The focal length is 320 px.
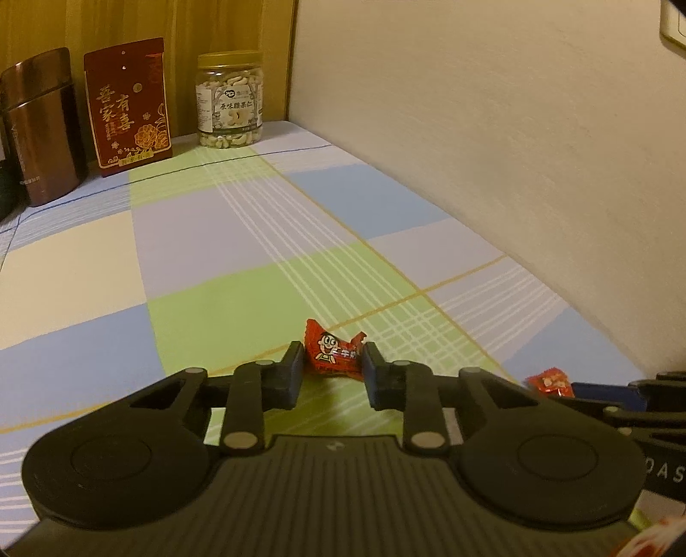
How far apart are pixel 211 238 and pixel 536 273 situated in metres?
0.29

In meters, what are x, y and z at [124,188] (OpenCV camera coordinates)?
(-0.247, -0.097, 0.311)

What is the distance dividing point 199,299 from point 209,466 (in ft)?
0.54

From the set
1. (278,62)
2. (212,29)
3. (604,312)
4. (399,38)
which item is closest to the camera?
(604,312)

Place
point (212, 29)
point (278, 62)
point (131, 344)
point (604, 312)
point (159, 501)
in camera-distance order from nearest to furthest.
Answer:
point (159, 501) < point (131, 344) < point (604, 312) < point (212, 29) < point (278, 62)

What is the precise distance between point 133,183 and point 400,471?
39.9cm

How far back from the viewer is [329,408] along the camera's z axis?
152mm

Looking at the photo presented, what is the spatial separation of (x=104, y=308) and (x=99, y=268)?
0.168 feet

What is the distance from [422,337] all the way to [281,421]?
0.330 feet

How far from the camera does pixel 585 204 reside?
19.9 centimetres

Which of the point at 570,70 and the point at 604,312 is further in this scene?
the point at 604,312

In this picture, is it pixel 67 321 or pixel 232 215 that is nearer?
pixel 67 321

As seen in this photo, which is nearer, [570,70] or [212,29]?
[570,70]

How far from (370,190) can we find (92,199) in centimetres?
32.7

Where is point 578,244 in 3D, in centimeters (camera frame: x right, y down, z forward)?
(21.0, -2.3, 21.5)

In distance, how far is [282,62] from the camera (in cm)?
46.7

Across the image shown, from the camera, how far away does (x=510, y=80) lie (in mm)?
215

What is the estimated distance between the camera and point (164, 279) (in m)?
0.21

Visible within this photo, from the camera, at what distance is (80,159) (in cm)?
31.4

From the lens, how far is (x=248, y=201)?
0.30 m

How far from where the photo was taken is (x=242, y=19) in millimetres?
377

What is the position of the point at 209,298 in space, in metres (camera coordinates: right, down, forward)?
(-0.082, 0.018, 0.201)

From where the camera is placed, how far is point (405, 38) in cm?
28.6
